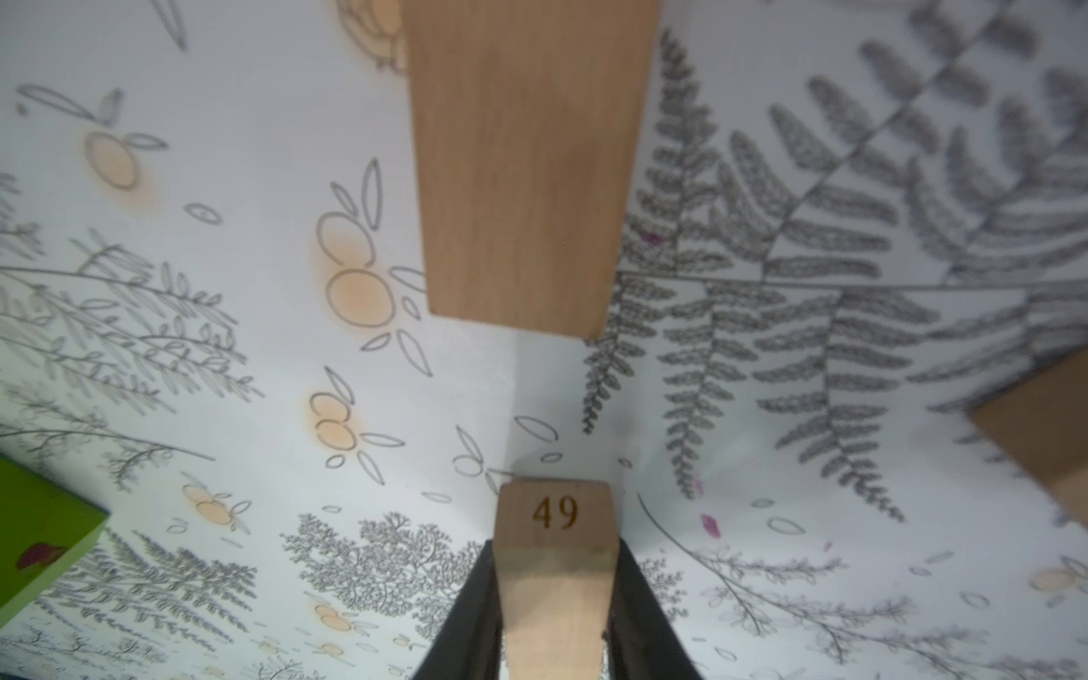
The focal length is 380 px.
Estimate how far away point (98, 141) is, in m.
0.063
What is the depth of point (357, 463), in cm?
9.5
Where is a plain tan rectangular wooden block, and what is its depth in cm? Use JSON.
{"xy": [557, 534], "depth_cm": 7.5}
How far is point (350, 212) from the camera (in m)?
0.063
